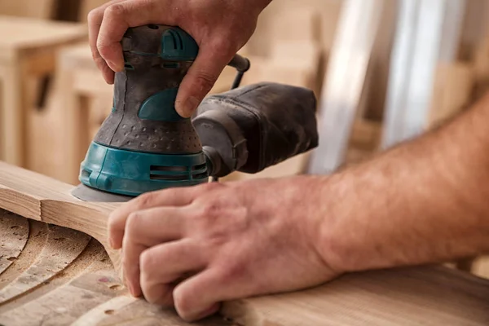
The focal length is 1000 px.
Find the depth of the power sander @ [194, 139]. Tell me briefly.
Answer: Looks like 36.6 inches.
The spot at pixel [423, 182] and the spot at pixel [147, 63]: how much farther off is the second one? Tell me briefly.
Answer: Estimated 5.9 inches.
distance from the power sander @ [194, 139] to the spot at pixel [147, 63]? Tell me briefly.
Answer: About 3.4 inches apart.
Where along the depth axis is the spot at pixel [216, 220], counting from the camera? Answer in a sentence.
Answer: Its depth is about 31.1 inches.
What's the as-the-crow-flies distance from the spot at pixel [423, 182] to the spot at pixel [216, 220]? Tell me briefly.
Answer: About 6.5 inches apart.
Tell me the distance from the viewpoint to the spot at pixel [344, 248]. Tell me briefly.
Answer: About 30.3 inches from the camera.
